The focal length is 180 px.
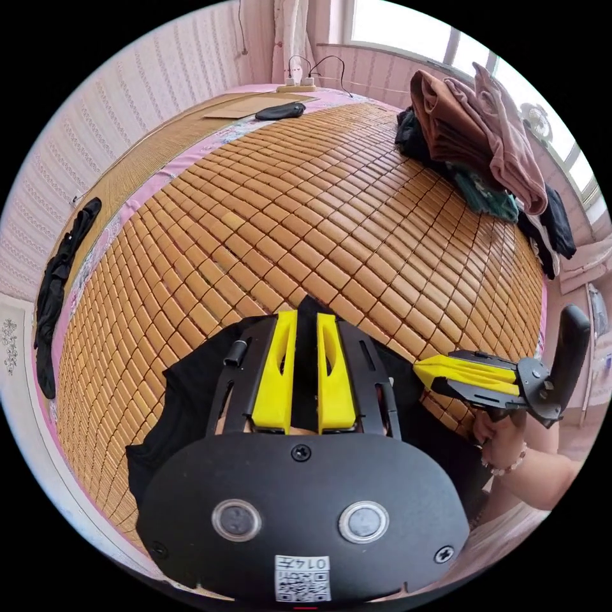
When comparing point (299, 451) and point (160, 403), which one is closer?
point (299, 451)

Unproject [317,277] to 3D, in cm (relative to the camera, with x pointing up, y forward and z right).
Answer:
(4.7, 24.2, 1.3)

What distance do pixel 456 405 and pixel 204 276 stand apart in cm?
42.9

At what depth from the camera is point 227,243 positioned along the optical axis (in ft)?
0.835

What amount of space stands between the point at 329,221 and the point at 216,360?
26.1 centimetres

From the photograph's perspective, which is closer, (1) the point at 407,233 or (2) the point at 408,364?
(2) the point at 408,364

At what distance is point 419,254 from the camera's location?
252 mm

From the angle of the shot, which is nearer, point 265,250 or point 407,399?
point 407,399

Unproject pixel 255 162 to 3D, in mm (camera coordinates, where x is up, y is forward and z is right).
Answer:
(337, 309, -120)

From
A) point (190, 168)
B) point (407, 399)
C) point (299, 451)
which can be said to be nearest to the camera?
point (299, 451)

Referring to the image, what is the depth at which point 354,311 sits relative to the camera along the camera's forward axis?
0.232 m

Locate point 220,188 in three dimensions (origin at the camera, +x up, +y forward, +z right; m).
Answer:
(0.254, 0.291, -0.181)

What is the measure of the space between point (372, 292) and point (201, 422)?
0.295 meters

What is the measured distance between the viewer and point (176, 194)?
29.3cm

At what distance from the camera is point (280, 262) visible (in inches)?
9.73

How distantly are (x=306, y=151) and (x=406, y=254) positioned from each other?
33.1cm

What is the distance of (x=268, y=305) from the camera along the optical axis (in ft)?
0.767

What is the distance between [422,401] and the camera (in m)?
0.199

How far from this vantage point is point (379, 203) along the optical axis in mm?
277

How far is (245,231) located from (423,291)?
292mm

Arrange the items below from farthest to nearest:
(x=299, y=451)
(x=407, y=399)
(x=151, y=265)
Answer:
1. (x=151, y=265)
2. (x=407, y=399)
3. (x=299, y=451)

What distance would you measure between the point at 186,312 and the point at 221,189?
0.849 feet

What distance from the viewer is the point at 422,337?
0.221 m
